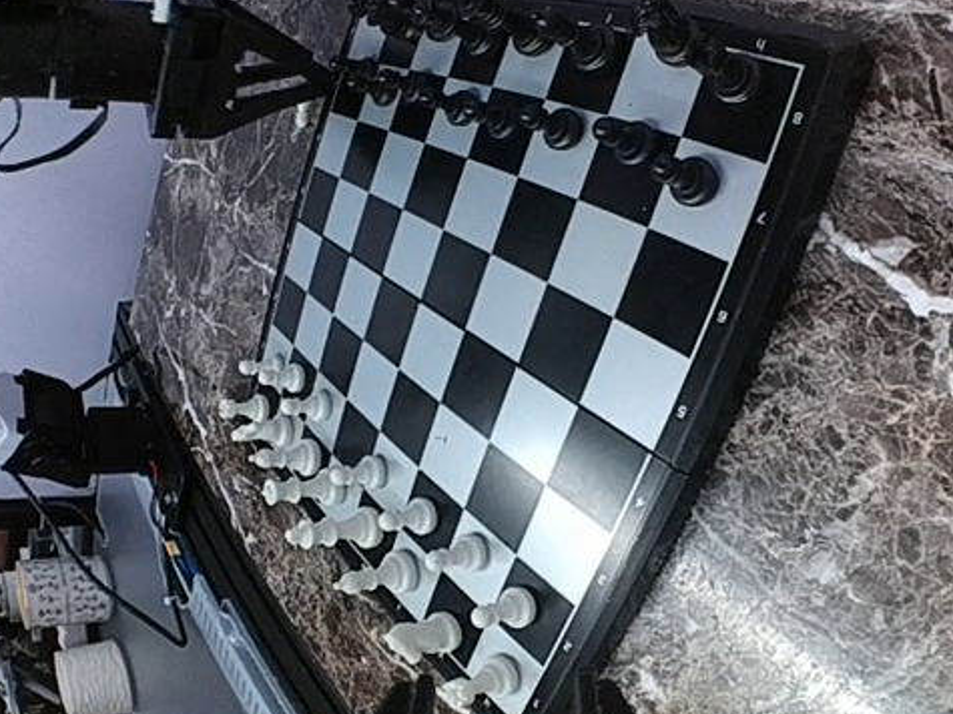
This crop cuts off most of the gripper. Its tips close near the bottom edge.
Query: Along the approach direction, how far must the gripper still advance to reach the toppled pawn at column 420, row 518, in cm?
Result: 16.3 cm
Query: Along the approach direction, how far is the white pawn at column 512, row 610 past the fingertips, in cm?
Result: 11.7 cm
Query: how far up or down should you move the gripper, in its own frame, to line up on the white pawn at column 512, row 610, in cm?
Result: down: 10.0 cm
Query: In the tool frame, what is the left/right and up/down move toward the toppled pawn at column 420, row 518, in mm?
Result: left: 35 mm, then down: 93 mm
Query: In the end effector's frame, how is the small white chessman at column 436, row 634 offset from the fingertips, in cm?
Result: left: 2.7 cm, then down: 12.8 cm, then forward: 12.9 cm
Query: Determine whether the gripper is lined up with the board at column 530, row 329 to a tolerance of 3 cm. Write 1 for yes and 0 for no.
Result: 1
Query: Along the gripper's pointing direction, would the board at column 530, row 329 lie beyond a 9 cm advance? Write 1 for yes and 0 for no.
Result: 1
